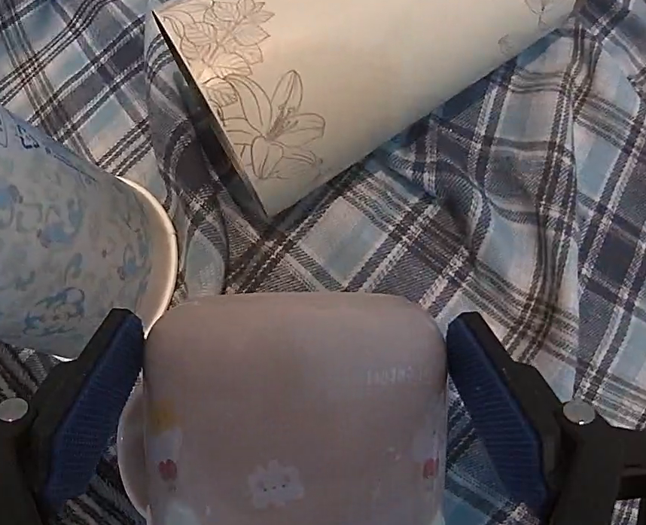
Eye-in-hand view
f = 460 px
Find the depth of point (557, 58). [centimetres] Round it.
18 cm from the camera.
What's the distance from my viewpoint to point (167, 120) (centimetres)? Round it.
Around 17 cm.
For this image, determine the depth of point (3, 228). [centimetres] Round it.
9 cm or so.
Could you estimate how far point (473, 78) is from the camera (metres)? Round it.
Approximately 0.16 m.
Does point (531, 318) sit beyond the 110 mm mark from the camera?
yep
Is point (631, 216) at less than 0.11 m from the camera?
nope
